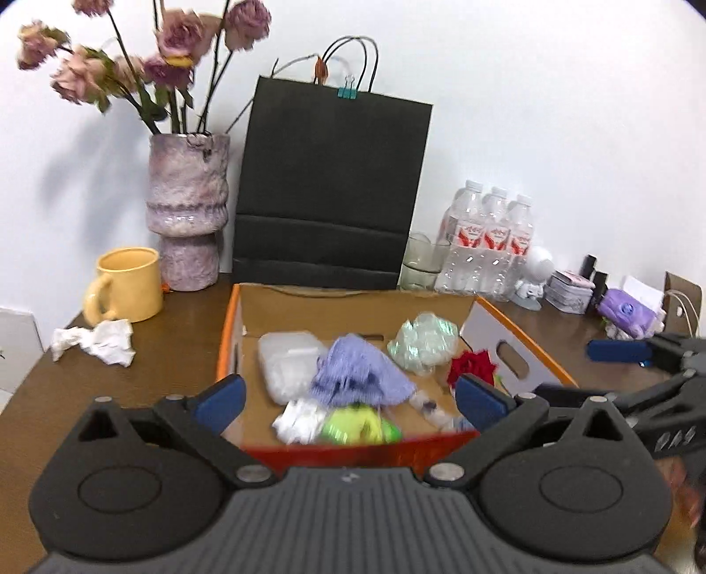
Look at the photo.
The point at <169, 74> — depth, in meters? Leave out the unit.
0.263
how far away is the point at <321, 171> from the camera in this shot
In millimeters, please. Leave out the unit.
432
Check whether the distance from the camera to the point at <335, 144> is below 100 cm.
Yep.
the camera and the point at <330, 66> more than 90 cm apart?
Nope.
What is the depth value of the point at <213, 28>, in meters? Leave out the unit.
0.259
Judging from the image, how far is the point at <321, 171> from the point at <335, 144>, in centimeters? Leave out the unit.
4.4
